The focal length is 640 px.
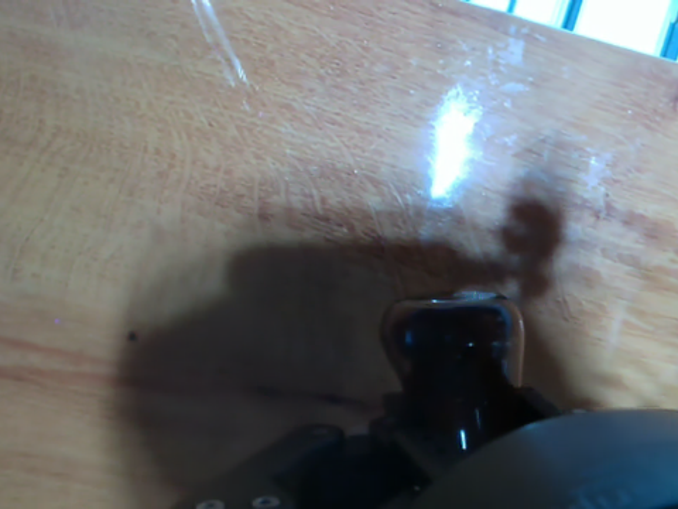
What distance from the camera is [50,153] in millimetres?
278

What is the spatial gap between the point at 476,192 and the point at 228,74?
11.7 centimetres

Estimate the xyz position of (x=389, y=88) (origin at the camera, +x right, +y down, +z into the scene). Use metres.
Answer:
(0.021, -0.070, 0.269)

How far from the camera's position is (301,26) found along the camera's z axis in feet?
0.880

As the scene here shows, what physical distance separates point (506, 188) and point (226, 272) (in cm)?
12.6

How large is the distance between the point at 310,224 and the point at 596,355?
0.449 ft

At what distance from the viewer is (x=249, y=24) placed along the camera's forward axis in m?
0.269

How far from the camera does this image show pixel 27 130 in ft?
0.909

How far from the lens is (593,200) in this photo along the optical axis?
0.270m

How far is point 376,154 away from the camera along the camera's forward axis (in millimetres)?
272

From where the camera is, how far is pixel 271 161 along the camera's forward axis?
27.4cm

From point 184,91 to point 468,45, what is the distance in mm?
121

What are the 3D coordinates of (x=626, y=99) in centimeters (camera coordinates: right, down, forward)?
(12.0, -6.4, 26.5)

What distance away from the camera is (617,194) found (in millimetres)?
269
